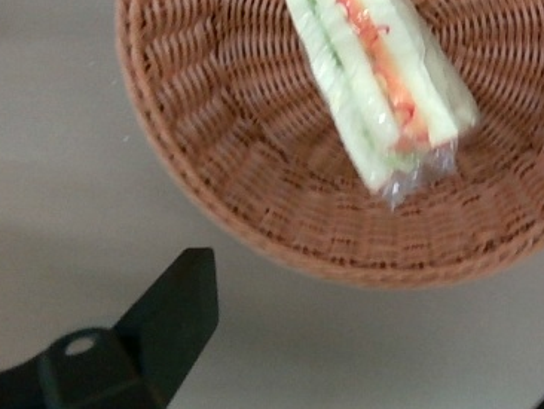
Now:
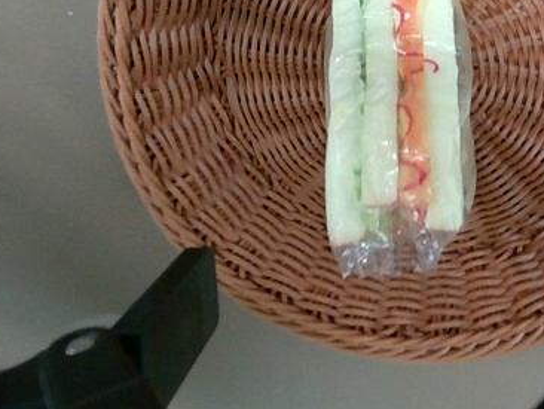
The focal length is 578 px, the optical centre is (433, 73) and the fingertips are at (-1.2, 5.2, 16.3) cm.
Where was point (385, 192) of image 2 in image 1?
[388, 134]
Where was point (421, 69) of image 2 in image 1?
[376, 36]
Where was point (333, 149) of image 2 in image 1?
[341, 124]
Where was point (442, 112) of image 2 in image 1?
[404, 58]
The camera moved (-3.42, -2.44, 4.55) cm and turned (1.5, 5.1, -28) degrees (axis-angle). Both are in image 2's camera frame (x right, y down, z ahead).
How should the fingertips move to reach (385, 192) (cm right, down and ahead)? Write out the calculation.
Match in image 1: (388, 134)
Lens distortion: small
With the camera's turn undone = (388, 134) rotated by (-1.5, -5.1, 28) degrees = (310, 108)
Shift in y = 108 - 192 = -84 px
Pixels from centre = 108 - 73 = 35 px
Depth = (focal length * move down - pixels from centre * move ahead) / shift = (578 * (-2.44) - 35 * 4.55) / (-84) = (-1410.32 - 159.25) / (-84) = -1569.57 / (-84) = 18.7 cm
Right of the camera = (x - centre x) * depth / focal length = (385 - 433) * 18.7 / 578 = -1.6 cm
Down from the camera = (y - centre y) * depth / focal length = (192 - 73) * 18.7 / 578 = 3.8 cm
From the fingertips = (right, down, depth) - fingertips = (-1.6, 3.8, 18.7) - (-1.2, 5.2, 16.3) = (-0.4, -1.4, 2.4) cm
Would the fingertips close on that exact spot? no
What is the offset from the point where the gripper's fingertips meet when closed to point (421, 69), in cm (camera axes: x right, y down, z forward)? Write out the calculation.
Match in image 1: (376, 36)
Lens distortion: small
With the camera's turn undone = (376, 36) rotated by (-1.5, -5.1, 28) degrees = (346, 15)
Shift in x = 346 - 421 = -75 px
Pixels from centre = 346 - 433 = -87 px
Depth = (focal length * move right - pixels from centre * move ahead) / shift = (578 * (-3.42) - (-87) * 4.55) / (-75) = (-1976.76 - (-395.85)) / (-75) = -1580.91 / (-75) = 21.1 cm
Right of the camera = (x - centre x) * depth / focal length = (421 - 433) * 21.1 / 578 = -0.4 cm
Down from the camera = (y - centre y) * depth / focal length = (69 - 73) * 21.1 / 578 = -0.1 cm
From the fingertips = (right, down, depth) - fingertips = (-0.4, -0.1, 21.1) - (-1.2, 5.2, 16.3) = (0.8, -5.3, 4.8) cm
Would the fingertips close on that exact spot? no
